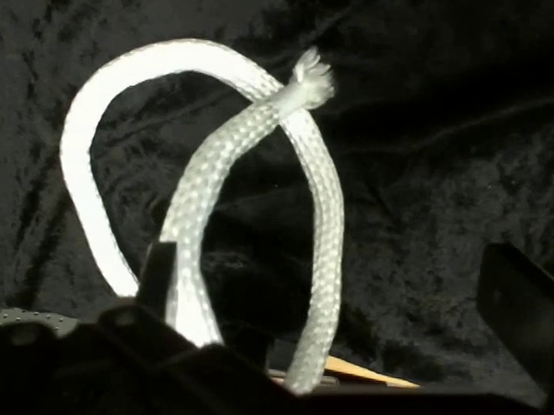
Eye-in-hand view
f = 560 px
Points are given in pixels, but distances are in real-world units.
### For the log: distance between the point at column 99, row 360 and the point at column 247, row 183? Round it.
7 inches

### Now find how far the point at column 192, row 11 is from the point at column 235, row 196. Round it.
3 inches

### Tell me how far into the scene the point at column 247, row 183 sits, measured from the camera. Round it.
11 inches

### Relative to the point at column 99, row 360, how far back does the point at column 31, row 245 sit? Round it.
7 inches

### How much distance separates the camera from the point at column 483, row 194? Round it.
11 inches

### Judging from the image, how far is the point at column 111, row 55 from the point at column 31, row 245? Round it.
5 inches

